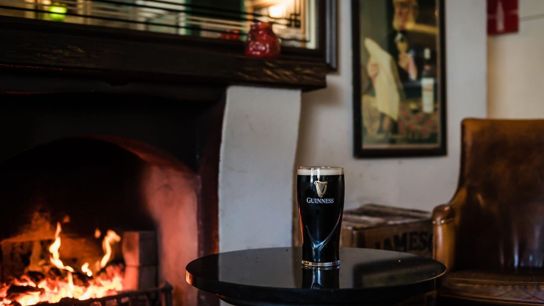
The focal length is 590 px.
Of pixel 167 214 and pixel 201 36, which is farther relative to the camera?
pixel 167 214

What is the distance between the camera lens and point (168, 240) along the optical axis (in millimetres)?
2478

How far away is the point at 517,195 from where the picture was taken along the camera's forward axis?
2170mm

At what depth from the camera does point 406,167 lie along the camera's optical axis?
304 centimetres

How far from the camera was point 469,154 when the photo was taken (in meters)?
2.25

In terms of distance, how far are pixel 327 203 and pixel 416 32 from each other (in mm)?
2089

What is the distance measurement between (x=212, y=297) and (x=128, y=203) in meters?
0.60

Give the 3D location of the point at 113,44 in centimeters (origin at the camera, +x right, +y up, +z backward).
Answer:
(-49, 33, -182)

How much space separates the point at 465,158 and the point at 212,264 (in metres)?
1.33

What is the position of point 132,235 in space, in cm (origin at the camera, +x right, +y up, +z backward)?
(-59, -35, -249)

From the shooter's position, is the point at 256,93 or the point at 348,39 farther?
the point at 348,39

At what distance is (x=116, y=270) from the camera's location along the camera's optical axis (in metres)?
2.51

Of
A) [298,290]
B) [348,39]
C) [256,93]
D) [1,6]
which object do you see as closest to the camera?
[298,290]

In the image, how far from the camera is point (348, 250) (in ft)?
4.88

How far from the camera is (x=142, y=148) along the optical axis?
2285 mm

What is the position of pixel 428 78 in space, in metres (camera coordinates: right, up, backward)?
(0.84, 0.40, -3.12)

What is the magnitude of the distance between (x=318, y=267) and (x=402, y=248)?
122 cm

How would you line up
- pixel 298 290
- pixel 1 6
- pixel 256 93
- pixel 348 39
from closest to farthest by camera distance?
pixel 298 290 < pixel 1 6 < pixel 256 93 < pixel 348 39

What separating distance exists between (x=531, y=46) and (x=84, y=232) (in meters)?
3.13

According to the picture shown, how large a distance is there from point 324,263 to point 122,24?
1972 mm

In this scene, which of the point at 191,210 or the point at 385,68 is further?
the point at 385,68

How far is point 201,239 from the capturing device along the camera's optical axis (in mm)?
2282

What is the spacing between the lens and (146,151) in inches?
90.9
